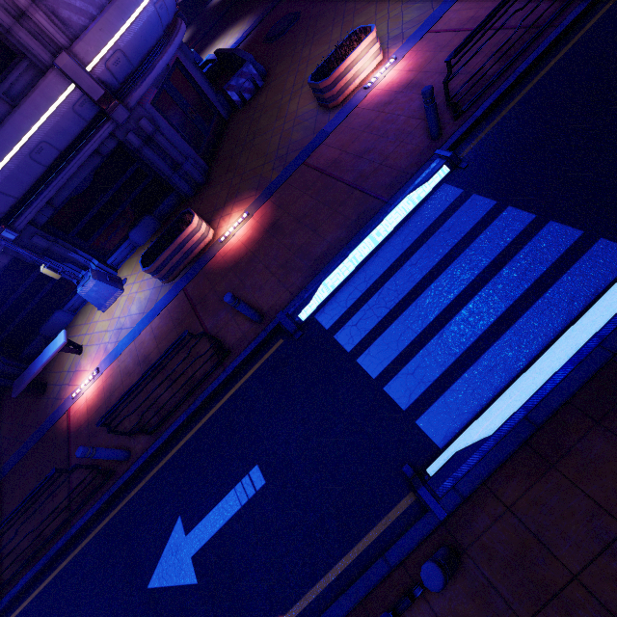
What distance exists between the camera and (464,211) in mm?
5754

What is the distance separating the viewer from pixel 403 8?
9.92m

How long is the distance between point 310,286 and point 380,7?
440 inches

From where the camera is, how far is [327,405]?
5391 millimetres

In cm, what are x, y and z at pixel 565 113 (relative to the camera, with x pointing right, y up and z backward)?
(468, 356, -562)

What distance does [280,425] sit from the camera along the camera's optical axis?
223 inches

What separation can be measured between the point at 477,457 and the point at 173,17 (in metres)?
14.3

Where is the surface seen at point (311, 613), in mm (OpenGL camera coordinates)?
(46, -4126, -4172)

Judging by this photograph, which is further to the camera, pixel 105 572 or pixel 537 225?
pixel 105 572

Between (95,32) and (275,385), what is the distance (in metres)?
9.81

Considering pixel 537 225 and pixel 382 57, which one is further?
pixel 382 57

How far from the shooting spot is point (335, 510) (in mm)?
4590

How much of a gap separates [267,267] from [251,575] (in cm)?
583

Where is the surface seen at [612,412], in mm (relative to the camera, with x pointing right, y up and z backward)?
(3412, -1163, -3461)

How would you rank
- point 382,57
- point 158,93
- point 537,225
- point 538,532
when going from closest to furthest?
point 538,532 → point 537,225 → point 382,57 → point 158,93

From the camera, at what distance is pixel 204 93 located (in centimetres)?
1220

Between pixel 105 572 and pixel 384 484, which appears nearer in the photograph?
pixel 384 484

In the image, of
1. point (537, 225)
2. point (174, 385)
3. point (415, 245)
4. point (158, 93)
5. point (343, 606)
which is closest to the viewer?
point (343, 606)

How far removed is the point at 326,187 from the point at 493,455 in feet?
21.5

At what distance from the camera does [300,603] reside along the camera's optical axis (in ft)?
14.1

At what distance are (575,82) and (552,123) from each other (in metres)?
1.04

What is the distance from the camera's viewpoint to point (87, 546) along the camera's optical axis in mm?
6688

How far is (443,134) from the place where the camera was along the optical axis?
6609mm
